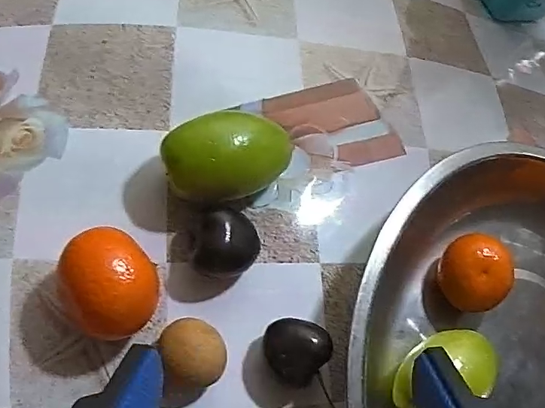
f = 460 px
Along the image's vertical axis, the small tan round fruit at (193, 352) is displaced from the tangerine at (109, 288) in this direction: down.
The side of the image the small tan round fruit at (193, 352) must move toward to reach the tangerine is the left.
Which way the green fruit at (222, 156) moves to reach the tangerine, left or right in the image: left.
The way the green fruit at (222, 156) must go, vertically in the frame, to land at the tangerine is down.
